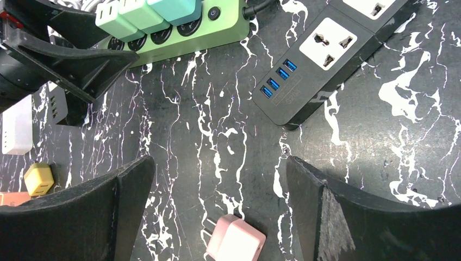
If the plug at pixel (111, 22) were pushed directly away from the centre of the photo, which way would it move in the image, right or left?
left
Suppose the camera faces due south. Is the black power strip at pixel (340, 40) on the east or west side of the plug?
west
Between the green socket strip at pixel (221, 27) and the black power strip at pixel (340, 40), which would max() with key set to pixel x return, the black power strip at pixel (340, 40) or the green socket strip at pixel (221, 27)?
the black power strip
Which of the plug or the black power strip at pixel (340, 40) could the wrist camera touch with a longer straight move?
the plug
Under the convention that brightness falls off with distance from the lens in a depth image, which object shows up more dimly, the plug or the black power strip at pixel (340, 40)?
the plug
